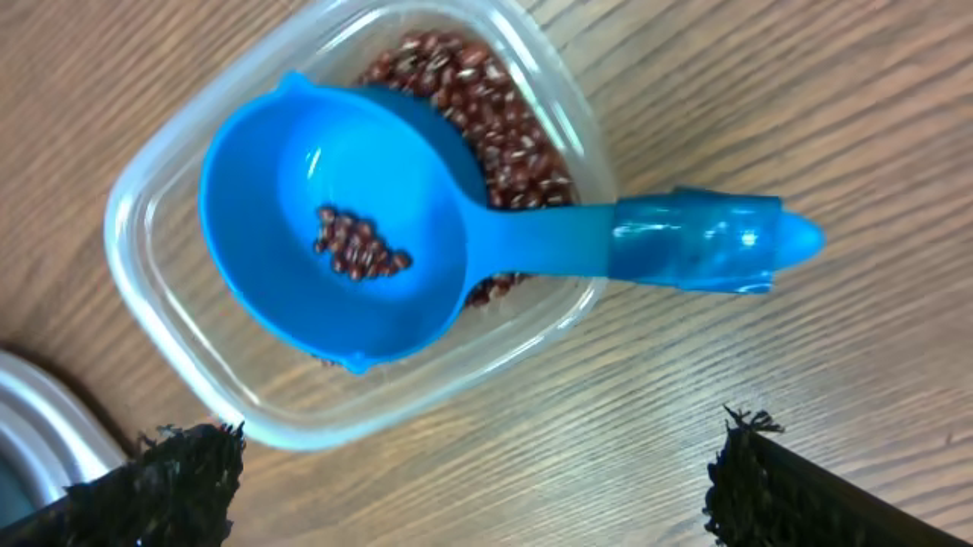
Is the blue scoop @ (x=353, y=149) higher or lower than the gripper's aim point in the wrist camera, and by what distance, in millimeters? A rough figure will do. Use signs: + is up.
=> +38
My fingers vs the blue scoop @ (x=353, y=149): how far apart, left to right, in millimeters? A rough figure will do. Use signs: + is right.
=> -47
